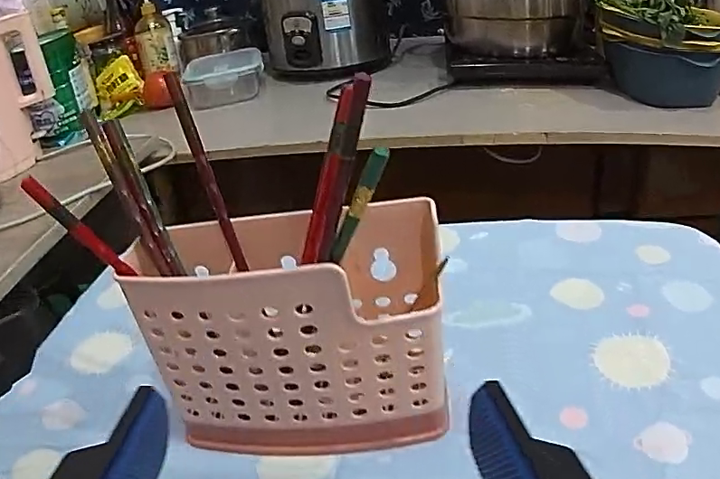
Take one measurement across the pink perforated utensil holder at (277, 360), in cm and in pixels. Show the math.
Real size ≈ 15.8 cm
Opposite edges: (273, 214), (300, 454)
Apparent size = √((300 - 273)² + (454 - 214)²) = 242 px
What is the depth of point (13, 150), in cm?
76.6
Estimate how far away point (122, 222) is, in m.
0.841
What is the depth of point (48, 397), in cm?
44.0
